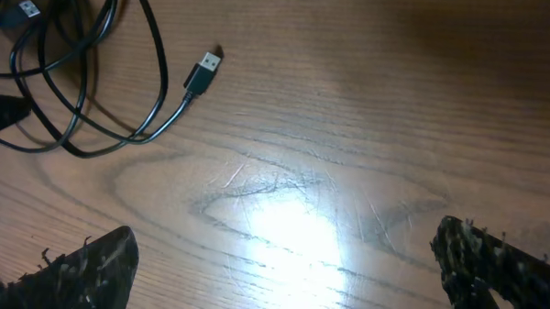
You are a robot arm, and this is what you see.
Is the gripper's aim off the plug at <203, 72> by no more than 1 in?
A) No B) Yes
A
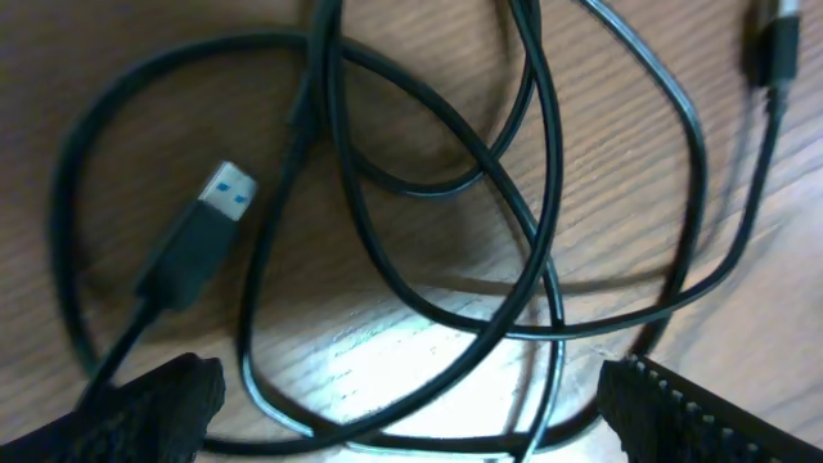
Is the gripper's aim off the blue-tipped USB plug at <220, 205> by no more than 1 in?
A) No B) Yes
A
